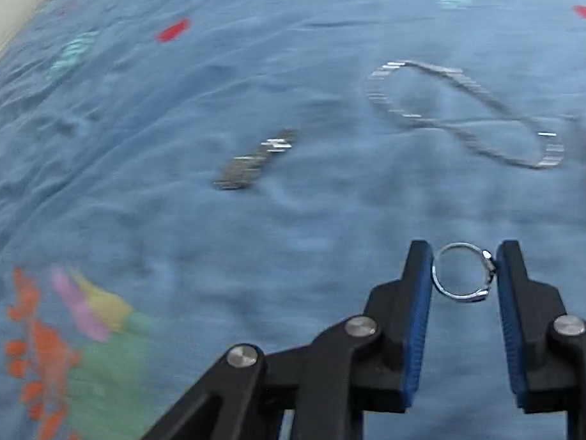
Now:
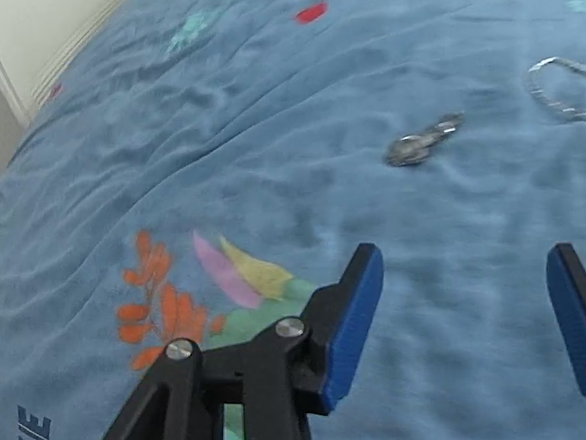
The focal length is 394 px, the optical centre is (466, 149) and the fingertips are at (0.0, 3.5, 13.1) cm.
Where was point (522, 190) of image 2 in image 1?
[352, 210]
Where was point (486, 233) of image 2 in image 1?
[311, 259]
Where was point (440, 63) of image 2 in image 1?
[285, 75]
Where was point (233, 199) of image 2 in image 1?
[85, 232]
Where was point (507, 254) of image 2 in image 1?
[331, 282]
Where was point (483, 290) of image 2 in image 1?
[304, 321]
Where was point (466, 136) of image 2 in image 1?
[299, 152]
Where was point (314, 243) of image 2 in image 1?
[147, 274]
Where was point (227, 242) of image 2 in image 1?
[81, 276]
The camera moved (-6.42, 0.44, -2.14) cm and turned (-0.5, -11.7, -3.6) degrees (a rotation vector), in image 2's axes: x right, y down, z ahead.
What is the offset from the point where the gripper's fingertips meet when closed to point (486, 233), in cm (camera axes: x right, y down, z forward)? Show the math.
Match in image 1: (311, 259)
Lens distortion: too large to triangulate
Depth by eye ≈ 24.9 cm
Right of the camera = (x - centre x) × depth / focal length = (486 - 466) × 24.9 / 394 = 1.3 cm
Down from the camera = (y - centre y) × depth / focal length = (233 - 149) × 24.9 / 394 = 5.3 cm
Offset = (right, down, depth) - fingertips = (1.3, 5.3, 24.9) - (0.0, 3.5, 13.1) = (1.3, 1.8, 11.8) cm
Between the fingers? no
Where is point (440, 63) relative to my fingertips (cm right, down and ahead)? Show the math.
Match in image 1: (285, 75)
Lens distortion: too large to triangulate
Depth by eye ≈ 35.9 cm
Right of the camera = (x - centre x) × depth / focal length = (440 - 466) × 35.9 / 394 = -2.4 cm
Down from the camera = (y - centre y) × depth / focal length = (63 - 149) × 35.9 / 394 = -7.8 cm
Offset = (right, down, depth) - fingertips = (-2.4, -7.8, 35.9) - (0.0, 3.5, 13.1) = (-2.4, -11.3, 22.8) cm
Between the fingers? no
